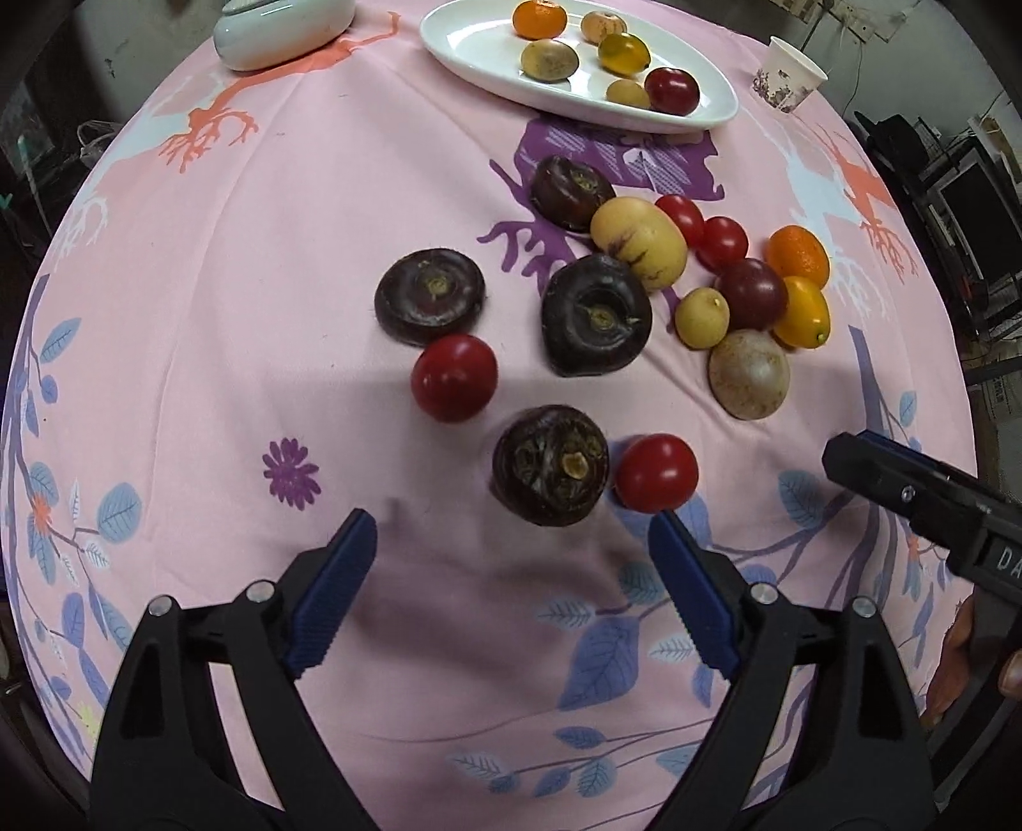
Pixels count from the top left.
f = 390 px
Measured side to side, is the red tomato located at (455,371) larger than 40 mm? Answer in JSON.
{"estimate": false}
